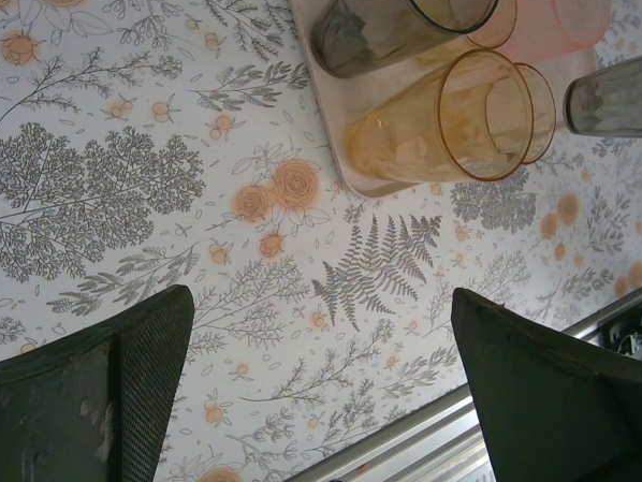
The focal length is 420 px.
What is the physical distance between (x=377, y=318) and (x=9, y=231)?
0.307 metres

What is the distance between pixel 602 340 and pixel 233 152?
550mm

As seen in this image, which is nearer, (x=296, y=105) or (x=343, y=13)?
(x=343, y=13)

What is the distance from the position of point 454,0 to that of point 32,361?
31.3 centimetres

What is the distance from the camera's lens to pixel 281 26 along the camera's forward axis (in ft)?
1.153

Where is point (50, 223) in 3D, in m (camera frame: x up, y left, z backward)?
(0.012, 0.188, -0.288)

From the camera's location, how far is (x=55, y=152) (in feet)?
0.941

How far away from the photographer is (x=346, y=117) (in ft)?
1.235

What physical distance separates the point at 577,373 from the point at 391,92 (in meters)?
0.361

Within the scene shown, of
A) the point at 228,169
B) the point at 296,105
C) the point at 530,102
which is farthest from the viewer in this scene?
the point at 296,105

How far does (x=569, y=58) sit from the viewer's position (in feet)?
1.645

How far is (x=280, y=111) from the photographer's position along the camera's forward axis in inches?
14.00

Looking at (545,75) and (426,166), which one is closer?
(426,166)

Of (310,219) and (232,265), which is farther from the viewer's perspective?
(310,219)

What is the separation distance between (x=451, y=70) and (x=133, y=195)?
0.771ft

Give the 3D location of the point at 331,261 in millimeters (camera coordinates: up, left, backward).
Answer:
(-19, -9, -384)

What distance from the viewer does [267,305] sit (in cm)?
36.0

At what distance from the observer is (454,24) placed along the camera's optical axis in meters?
0.274

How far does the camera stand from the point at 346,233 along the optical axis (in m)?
0.389

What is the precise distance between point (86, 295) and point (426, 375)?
0.329 metres

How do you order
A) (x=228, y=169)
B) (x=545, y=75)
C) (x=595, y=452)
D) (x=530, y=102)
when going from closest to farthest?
(x=595, y=452)
(x=530, y=102)
(x=228, y=169)
(x=545, y=75)

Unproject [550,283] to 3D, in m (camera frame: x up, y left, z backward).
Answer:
(-0.053, -0.282, -0.516)

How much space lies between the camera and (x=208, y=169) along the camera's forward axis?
33.2cm
